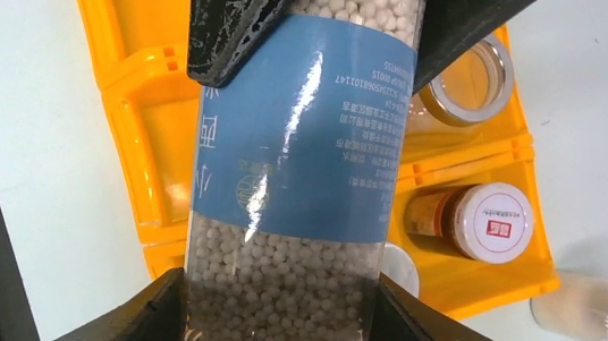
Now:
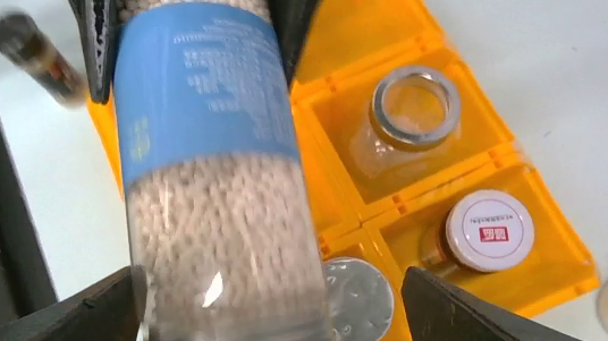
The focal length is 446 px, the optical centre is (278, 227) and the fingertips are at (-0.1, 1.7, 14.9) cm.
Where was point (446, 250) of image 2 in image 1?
[446, 229]
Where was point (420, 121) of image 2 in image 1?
[465, 95]
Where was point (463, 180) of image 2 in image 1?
[481, 164]
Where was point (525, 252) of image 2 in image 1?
[518, 252]
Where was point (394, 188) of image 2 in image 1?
[417, 155]
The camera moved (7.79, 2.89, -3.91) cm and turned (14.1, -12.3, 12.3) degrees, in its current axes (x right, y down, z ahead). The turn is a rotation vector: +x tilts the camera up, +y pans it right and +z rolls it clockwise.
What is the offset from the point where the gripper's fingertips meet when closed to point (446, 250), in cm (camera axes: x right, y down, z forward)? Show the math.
In image 1: (446, 229)
Lens distortion: small
Corrected for the turn = (446, 229) rotated by (-14.1, 12.3, -12.3) degrees = (581, 294)
Shift in x = 581 - 446 = 135 px
Pixels from centre = 581 - 278 = 303 px
Depth = (focal length * move right - pixels from centre * move ahead) / shift = (446 * 7.79 - 303 * (-3.91)) / 135 = (3474.34 - (-1184.73)) / 135 = 4659.07 / 135 = 34.5 cm
Right of the camera = (x - centre x) * depth / focal length = (446 - 278) * 34.5 / 446 = 13.0 cm
Down from the camera = (y - centre y) * depth / focal length = (250 - 227) * 34.5 / 446 = 1.8 cm
Offset = (right, down, depth) - fingertips = (13.0, 1.8, 34.5) - (-0.1, 1.7, 14.9) = (13.1, 0.1, 19.6) cm
Between the fingers? no
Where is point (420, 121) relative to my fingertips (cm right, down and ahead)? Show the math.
In image 1: (465, 95)
Lens distortion: small
Corrected for the turn = (465, 95) rotated by (-14.1, 12.3, -12.3) degrees = (551, 151)
Shift in x = 551 - 420 = 131 px
Pixels from centre = 551 - 278 = 273 px
Depth = (focal length * move right - pixels from centre * move ahead) / shift = (446 * 7.79 - 273 * (-3.91)) / 131 = (3474.34 - (-1067.43)) / 131 = 4541.77 / 131 = 34.7 cm
Right of the camera = (x - centre x) * depth / focal length = (420 - 278) * 34.7 / 446 = 11.0 cm
Down from the camera = (y - centre y) * depth / focal length = (121 - 227) * 34.7 / 446 = -8.2 cm
Offset = (right, down, depth) - fingertips = (11.0, -8.2, 34.7) - (-0.1, 1.7, 14.9) = (11.1, -9.9, 19.8) cm
Between the fingers? no
